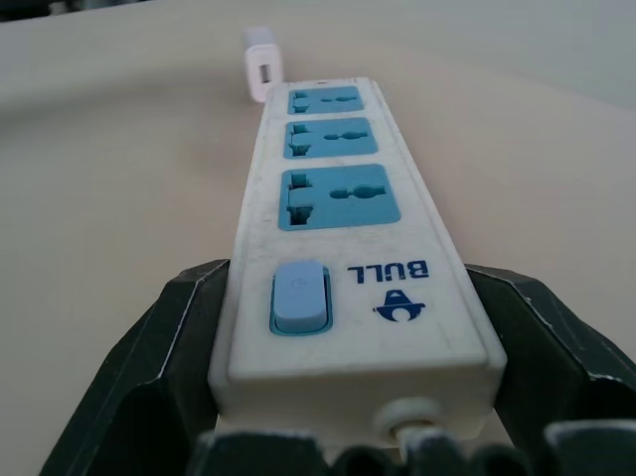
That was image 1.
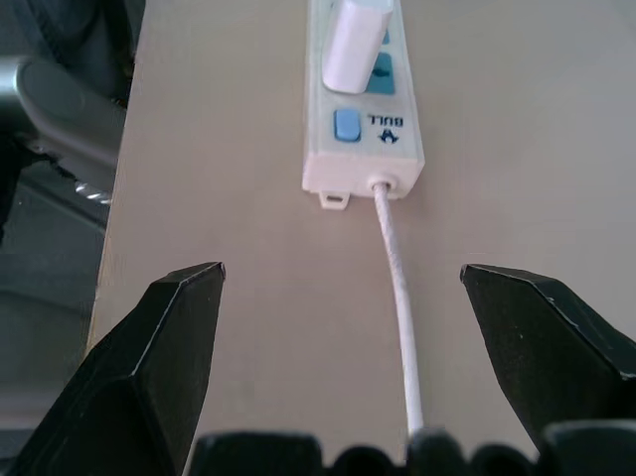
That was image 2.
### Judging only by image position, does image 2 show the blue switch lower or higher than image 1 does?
higher

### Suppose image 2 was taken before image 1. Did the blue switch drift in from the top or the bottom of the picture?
the top

